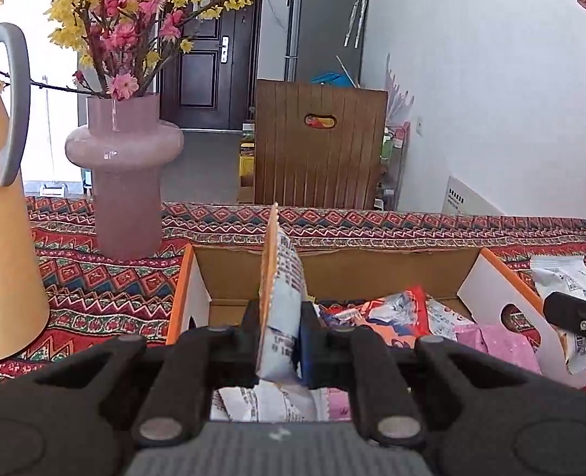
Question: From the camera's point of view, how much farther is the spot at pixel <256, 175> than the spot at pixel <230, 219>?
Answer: 58.0 centimetres

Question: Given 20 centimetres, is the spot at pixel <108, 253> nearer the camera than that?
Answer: no

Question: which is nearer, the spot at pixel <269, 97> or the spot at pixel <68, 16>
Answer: the spot at pixel <68, 16>

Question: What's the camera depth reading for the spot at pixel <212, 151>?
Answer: 383.2 centimetres

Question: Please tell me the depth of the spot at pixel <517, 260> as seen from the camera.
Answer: 56.7 centimetres

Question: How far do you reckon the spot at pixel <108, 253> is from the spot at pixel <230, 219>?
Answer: 20.5 centimetres

